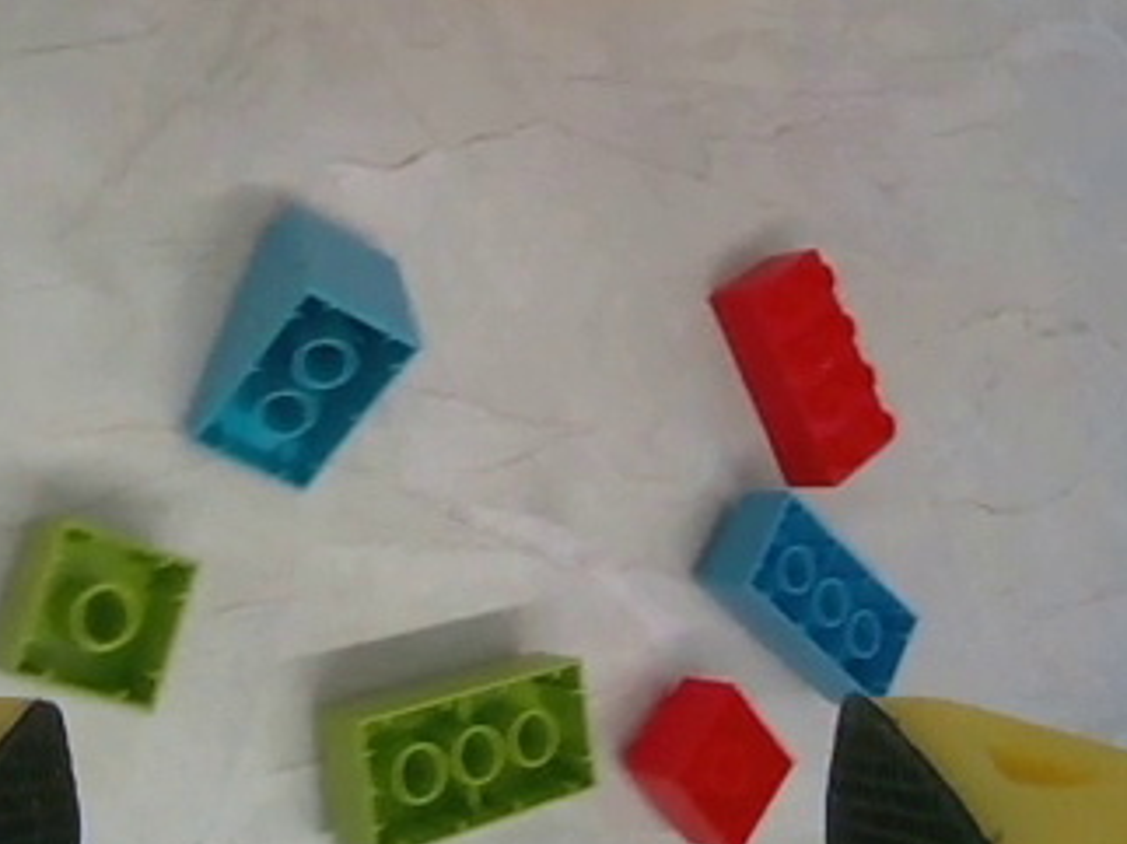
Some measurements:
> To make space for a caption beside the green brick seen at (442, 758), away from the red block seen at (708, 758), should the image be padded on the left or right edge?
left
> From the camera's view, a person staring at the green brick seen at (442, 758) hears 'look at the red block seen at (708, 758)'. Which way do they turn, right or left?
right
